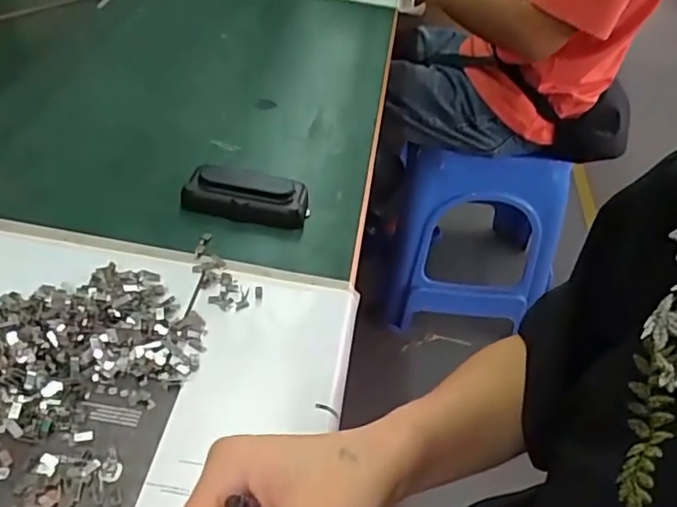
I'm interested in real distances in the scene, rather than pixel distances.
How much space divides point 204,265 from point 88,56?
0.477 m

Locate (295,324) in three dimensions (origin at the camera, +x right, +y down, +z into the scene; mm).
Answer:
(-33, 54, 462)

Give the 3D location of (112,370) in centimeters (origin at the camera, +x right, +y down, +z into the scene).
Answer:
(-15.2, 7.8, 40.8)

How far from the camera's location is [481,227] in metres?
1.635

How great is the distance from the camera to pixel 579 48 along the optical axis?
90.0cm

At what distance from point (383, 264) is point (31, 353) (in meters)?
0.963

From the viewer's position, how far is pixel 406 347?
135.2 cm

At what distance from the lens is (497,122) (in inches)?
40.38

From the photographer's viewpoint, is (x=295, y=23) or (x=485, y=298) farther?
(x=485, y=298)

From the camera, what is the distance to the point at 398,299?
1.326 m

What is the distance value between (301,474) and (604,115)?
3.216 feet

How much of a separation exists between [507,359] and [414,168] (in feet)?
2.749

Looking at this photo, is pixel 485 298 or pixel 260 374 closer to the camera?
pixel 260 374

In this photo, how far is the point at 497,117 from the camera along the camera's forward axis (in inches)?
40.31

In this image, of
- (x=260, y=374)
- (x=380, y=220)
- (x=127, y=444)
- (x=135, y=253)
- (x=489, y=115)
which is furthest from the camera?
(x=380, y=220)

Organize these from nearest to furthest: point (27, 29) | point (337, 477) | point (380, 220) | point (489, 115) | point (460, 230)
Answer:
point (337, 477)
point (27, 29)
point (489, 115)
point (380, 220)
point (460, 230)

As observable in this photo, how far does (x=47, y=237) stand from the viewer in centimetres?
49.6

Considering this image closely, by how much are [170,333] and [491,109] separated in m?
0.759

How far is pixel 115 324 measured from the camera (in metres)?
0.429

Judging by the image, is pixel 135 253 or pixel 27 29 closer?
pixel 135 253

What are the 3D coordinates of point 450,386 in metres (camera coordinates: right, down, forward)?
(0.067, 0.080, 0.360)

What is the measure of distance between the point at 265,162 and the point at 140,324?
0.741ft

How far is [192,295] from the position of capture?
46.3cm
